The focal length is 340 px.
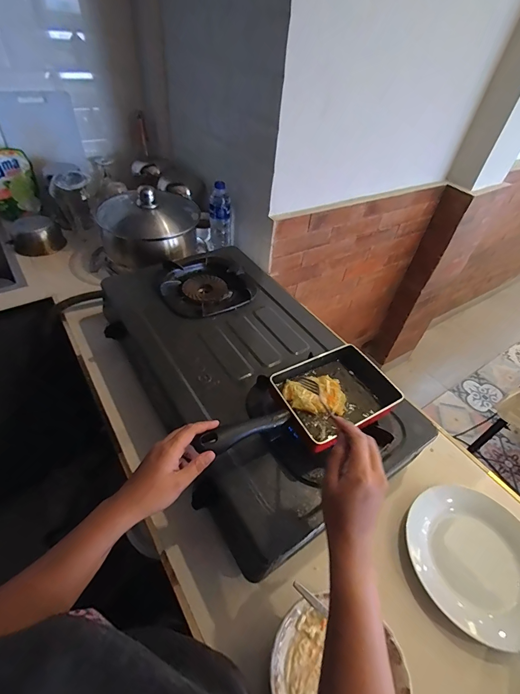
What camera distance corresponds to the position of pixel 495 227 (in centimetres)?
197.5

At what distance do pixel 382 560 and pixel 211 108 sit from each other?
1.363 m

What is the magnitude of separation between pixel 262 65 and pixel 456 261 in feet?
3.861

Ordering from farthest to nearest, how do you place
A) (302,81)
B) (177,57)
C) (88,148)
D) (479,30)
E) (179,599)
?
(88,148)
(177,57)
(479,30)
(302,81)
(179,599)

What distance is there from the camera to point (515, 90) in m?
1.119

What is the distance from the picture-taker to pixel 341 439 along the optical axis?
38.0cm

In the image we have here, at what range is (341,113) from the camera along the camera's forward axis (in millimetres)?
945

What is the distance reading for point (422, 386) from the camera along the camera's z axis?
224.8cm

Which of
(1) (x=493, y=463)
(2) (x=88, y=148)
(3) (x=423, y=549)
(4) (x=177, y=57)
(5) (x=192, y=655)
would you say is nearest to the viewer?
(5) (x=192, y=655)

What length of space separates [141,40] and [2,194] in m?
0.711

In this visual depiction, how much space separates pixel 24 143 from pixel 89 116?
25.6 centimetres

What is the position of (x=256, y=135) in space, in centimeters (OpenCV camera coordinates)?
(-1.2, -72.8, 116.1)

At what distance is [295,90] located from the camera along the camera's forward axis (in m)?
0.802

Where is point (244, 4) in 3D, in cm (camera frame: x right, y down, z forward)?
(-4.4, -97.3, 95.9)

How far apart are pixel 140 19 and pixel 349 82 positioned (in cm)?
78.2

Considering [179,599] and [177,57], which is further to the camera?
[177,57]

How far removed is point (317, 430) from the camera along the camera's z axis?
52.0 centimetres

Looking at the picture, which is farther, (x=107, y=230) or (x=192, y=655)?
(x=107, y=230)

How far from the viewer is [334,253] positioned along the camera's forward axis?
1220mm

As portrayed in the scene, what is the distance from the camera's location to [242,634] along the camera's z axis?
47.1 cm

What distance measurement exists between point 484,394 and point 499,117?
146.6cm

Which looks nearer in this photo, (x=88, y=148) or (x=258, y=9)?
(x=258, y=9)

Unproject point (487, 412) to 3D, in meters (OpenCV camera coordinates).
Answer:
(1.305, 0.374, 1.934)
